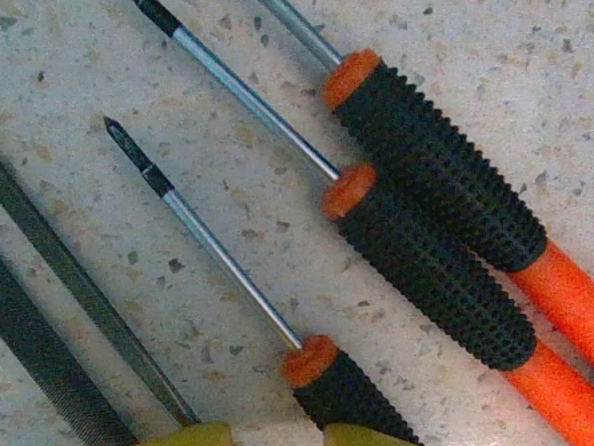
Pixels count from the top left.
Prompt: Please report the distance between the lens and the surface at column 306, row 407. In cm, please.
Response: ~9.2 cm

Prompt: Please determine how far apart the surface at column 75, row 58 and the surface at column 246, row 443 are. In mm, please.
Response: ~76 mm

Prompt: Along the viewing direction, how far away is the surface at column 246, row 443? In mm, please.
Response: ~97 mm

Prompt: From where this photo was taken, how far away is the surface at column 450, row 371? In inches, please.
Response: ~4.1 in

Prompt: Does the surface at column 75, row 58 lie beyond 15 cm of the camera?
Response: nope

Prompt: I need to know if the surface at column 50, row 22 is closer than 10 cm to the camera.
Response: yep

